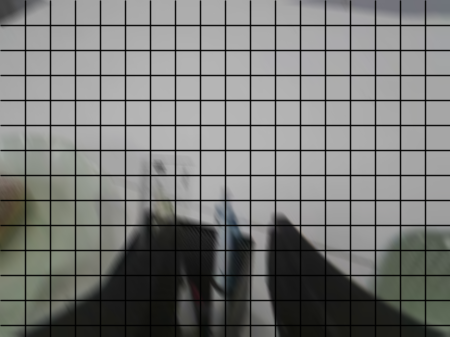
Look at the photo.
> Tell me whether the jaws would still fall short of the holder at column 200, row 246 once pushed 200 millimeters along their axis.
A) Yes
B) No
B
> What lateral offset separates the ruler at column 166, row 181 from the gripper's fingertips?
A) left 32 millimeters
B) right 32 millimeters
A
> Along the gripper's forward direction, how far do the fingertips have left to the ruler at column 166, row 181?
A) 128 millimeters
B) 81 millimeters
B
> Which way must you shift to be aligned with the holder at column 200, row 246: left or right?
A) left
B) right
A
